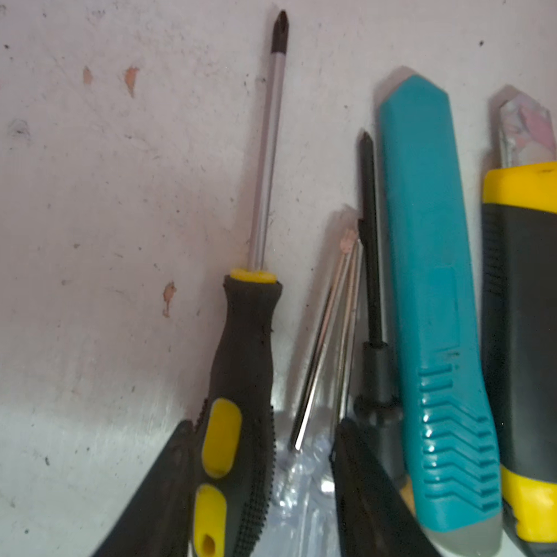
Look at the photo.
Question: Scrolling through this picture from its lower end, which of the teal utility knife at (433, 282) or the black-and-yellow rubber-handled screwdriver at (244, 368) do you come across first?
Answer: The black-and-yellow rubber-handled screwdriver.

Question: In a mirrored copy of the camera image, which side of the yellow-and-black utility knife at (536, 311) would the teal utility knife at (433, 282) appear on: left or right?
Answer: Right.

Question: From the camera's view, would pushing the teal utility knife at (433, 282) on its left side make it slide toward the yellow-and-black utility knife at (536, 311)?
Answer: Yes.

